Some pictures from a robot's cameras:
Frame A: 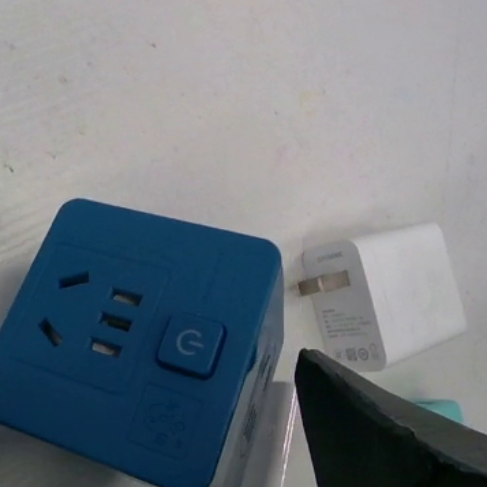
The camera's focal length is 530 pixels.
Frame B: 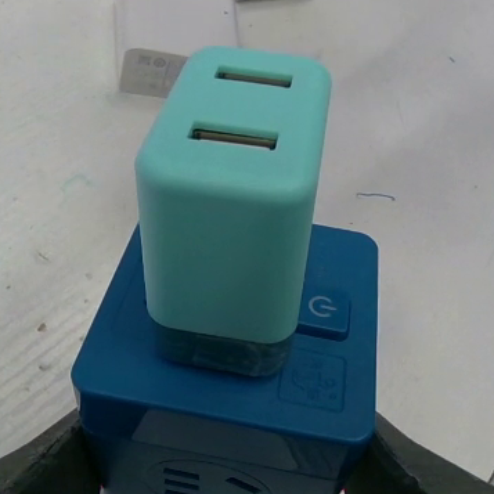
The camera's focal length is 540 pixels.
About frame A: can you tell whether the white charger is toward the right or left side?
Right
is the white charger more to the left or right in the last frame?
Left
